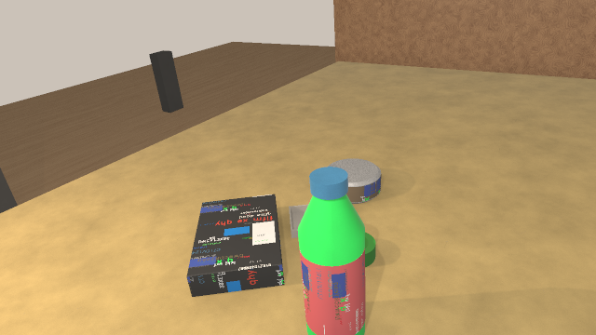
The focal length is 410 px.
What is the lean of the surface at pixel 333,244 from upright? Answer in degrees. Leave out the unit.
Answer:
24
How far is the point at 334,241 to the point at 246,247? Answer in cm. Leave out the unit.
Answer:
18
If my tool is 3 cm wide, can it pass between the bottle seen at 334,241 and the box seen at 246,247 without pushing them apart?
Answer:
Yes.
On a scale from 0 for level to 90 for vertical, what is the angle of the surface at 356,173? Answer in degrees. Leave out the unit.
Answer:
0
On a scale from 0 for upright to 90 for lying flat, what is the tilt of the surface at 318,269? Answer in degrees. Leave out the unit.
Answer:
0
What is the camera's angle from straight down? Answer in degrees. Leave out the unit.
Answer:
63
